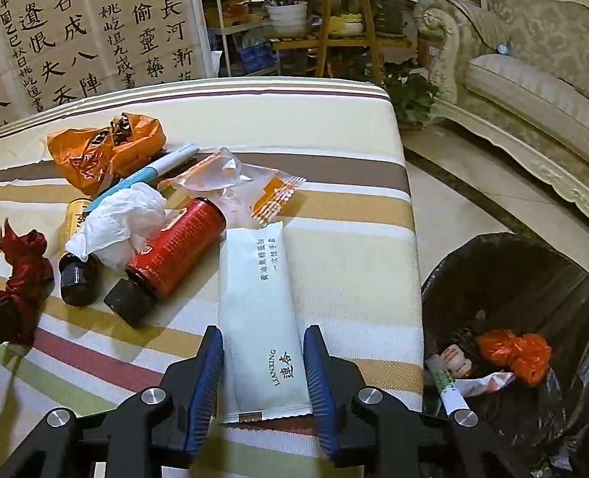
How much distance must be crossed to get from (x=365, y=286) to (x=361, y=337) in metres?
0.03

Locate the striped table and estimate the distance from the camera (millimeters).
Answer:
(347, 213), 175 millimeters

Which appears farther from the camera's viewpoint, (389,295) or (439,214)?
(439,214)

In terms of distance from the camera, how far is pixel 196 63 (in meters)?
0.94

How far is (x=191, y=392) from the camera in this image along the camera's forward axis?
7.6 cm

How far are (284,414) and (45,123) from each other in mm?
499

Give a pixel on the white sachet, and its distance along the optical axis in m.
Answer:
[259, 307], 0.126 m

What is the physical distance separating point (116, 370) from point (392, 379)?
11.6cm

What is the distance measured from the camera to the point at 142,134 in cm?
19.8

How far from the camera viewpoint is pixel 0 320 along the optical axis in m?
0.10

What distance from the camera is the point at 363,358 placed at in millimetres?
119

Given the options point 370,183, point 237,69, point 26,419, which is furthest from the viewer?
point 237,69

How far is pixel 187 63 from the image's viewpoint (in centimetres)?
92.0

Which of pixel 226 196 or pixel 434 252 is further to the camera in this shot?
pixel 434 252

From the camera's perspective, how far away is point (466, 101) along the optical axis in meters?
1.25

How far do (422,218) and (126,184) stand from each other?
3.419ft

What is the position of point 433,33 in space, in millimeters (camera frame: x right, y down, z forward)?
(670, -964, 1180)

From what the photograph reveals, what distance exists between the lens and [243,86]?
32.4 centimetres

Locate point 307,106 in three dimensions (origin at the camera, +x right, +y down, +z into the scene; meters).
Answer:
(0.014, -0.121, 0.277)
